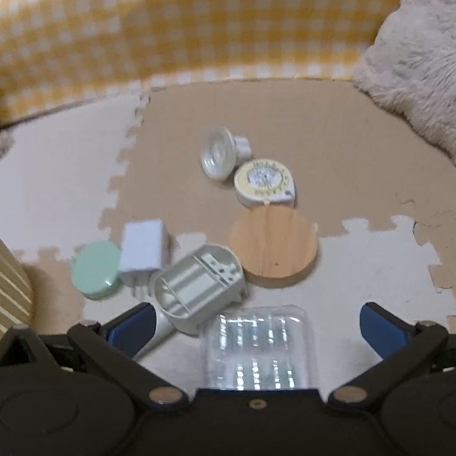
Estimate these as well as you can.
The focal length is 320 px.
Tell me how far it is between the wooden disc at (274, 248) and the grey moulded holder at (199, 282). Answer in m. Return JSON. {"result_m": 0.060}
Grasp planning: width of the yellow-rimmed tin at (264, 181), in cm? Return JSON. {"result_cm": 5.4}
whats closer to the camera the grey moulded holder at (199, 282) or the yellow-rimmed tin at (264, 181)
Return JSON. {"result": "grey moulded holder"}
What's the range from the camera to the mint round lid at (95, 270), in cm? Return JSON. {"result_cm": 22.7}
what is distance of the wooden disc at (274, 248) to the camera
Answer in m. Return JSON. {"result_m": 0.232}
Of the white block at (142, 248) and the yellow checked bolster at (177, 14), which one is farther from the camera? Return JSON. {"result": "yellow checked bolster"}
